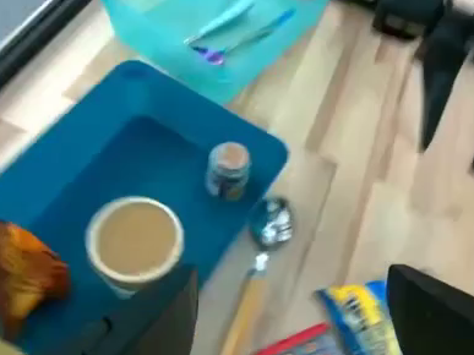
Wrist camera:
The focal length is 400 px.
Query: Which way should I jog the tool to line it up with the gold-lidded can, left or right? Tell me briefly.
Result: Left for the gold-lidded can.
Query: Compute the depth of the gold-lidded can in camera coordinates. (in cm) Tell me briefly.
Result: Estimated at 35.7 cm.
